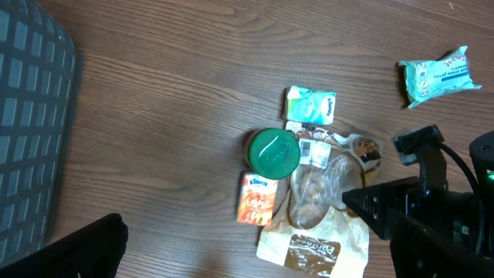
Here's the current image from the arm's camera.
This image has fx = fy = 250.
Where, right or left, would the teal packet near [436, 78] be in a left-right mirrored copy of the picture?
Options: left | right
left
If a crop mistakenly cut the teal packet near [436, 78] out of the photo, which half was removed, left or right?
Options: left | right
right
